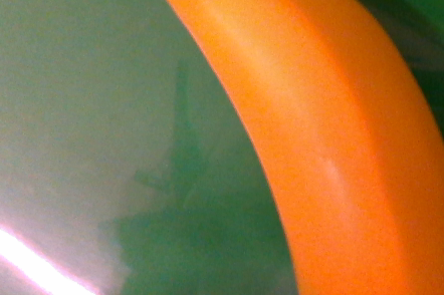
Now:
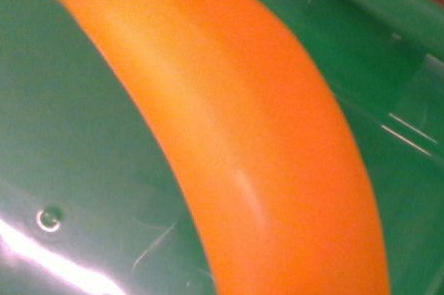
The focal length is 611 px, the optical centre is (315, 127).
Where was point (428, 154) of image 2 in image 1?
out of view
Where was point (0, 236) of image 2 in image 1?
out of view
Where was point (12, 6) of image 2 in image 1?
out of view
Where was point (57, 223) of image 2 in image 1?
out of view
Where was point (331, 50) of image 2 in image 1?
out of view
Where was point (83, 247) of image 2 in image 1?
out of view
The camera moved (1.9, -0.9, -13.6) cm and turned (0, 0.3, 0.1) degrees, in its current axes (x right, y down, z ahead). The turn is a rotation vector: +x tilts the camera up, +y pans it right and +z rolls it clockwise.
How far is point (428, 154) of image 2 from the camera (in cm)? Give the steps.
In image 1: out of view, so can't triangulate
Depth by eye ≈ 28.8 cm
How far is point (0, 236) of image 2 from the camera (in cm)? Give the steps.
In image 1: out of view, so can't triangulate
Depth by eye ≈ 28.6 cm
